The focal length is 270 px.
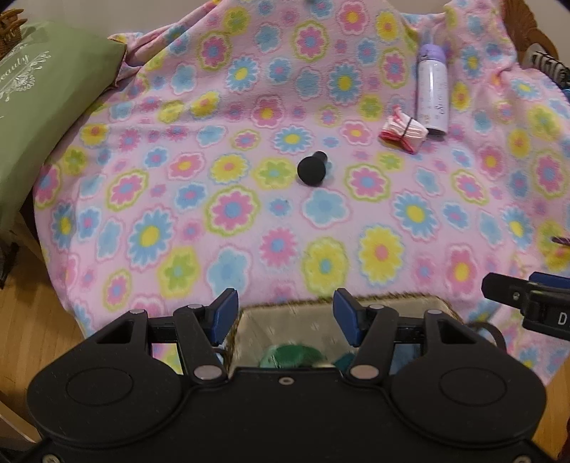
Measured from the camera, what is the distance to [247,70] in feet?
1.370

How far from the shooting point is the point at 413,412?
4.2 cm

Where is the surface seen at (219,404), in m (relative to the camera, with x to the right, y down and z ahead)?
(-0.015, 0.039, 0.049)

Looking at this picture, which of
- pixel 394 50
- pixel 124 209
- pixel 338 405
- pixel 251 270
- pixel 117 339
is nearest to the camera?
pixel 338 405

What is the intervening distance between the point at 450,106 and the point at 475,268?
348 millimetres

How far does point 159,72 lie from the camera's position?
411 mm

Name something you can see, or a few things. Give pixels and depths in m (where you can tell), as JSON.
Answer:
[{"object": "black band", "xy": [405, 131]}, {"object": "lined wicker basket", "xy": [403, 302], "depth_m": 0.254}, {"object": "lilac bottle", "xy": [433, 95], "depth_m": 0.397}, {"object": "green cushion", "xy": [39, 117]}, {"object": "flowered pink blanket", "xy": [249, 220], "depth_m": 0.308}]

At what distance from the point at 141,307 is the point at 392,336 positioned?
265 mm

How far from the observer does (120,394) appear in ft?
0.145

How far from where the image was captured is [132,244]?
289 mm

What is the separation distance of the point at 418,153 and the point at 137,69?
1.913 feet

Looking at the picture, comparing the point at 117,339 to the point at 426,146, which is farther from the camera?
the point at 426,146

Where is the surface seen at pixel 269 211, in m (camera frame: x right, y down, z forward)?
(-0.021, -0.025, 0.318)

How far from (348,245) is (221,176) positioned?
7.78 inches

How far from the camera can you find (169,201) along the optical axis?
0.324m

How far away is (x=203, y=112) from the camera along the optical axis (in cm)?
42.7

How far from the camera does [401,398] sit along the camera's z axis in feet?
0.156

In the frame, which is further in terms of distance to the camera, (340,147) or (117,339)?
(340,147)
